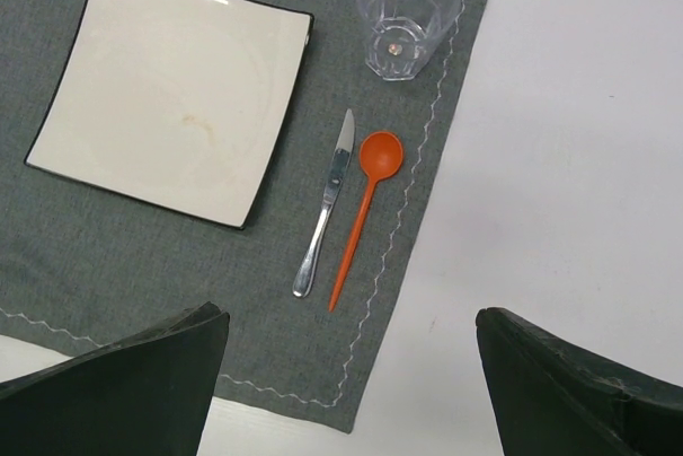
1. Say whether the arm needs to shift left or right to align with the orange spoon at 381,150.
right
2. Is the plate at 166,114 less than 60 centimeters from the gripper's fingertips? Return a boolean.
true
3. I need to center on the silver knife at 304,278. Shift left or right?
left
4. What forward distance along the gripper's axis separates the fingertips from the silver knife at 304,278 in centimetres?
17.1
